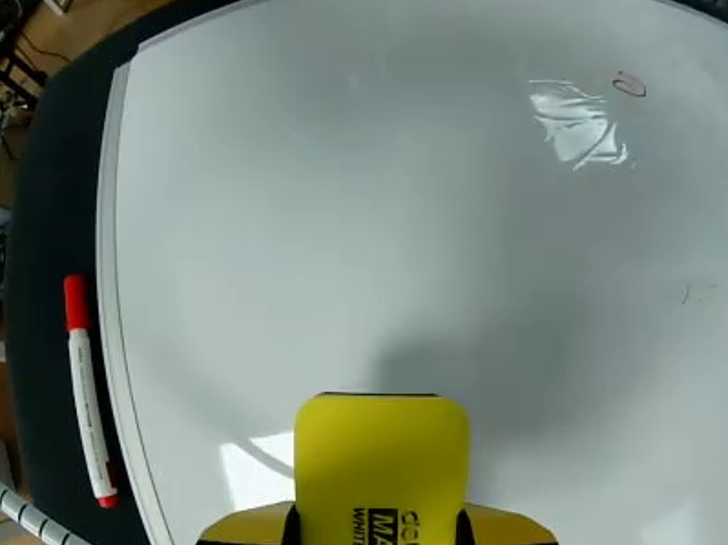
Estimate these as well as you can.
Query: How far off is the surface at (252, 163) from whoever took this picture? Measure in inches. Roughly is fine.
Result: Roughly 8 in.
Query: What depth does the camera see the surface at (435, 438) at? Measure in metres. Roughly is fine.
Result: Roughly 0.09 m.
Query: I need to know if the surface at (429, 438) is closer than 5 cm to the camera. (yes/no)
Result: No.
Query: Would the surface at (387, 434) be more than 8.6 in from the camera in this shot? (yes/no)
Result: No.
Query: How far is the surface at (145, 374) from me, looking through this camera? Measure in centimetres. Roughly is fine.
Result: Roughly 18 cm.
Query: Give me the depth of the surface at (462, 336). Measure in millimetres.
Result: Roughly 176 mm.
